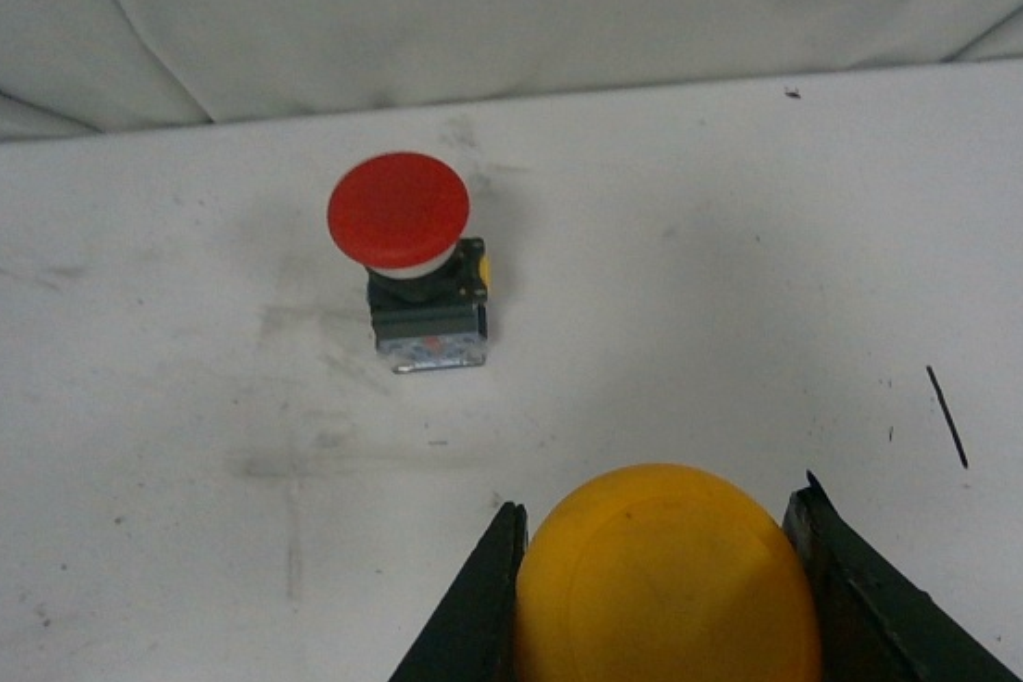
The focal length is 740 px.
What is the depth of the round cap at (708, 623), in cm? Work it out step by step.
Real size: about 3.4 cm
Edges: (516, 623), (816, 623)
Size in pixels = 816 - 516 = 300 px
Distance from the camera = focal length * real size / size in pixels = 740 * 3.4 / 300 = 8.4 cm
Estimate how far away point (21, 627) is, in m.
0.218
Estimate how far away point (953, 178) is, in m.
0.298
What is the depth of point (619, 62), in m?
0.295
